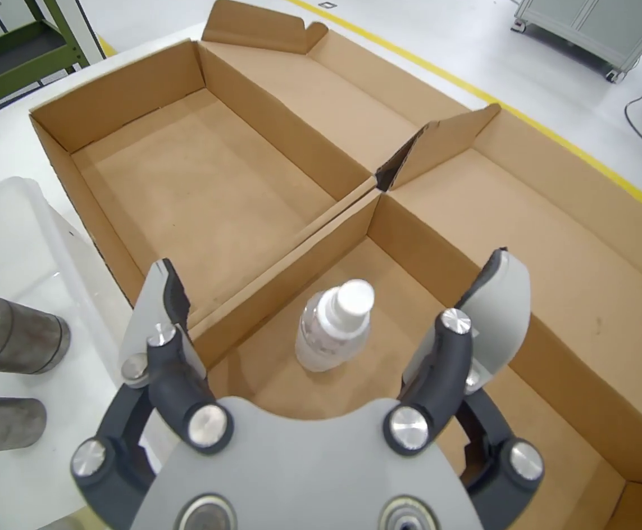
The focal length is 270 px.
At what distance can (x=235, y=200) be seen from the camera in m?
0.290

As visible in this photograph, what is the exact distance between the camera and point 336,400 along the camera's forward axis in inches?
8.70

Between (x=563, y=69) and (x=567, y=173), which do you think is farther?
(x=563, y=69)

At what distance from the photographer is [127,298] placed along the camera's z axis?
0.598 feet

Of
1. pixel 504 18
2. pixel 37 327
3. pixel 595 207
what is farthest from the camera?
pixel 504 18

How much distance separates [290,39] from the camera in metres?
0.388

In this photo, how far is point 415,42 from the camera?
1607 millimetres

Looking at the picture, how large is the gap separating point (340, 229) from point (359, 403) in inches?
5.49

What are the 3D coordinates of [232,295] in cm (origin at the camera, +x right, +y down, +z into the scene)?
(-6.1, 2.1, 18.5)

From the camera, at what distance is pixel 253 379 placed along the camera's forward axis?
0.737ft

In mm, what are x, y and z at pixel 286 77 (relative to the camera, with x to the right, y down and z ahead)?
(-45, -237, 316)

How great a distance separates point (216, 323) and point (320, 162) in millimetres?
186

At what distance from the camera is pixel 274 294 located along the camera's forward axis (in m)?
0.216

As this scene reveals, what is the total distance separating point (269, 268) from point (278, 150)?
19.2 centimetres

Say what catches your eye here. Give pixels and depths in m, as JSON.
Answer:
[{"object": "small white bottle", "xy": [332, 330], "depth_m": 0.134}]

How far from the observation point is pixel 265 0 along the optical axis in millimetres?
1777

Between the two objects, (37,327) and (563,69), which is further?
(563,69)

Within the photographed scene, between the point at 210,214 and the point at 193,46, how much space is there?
0.235 metres
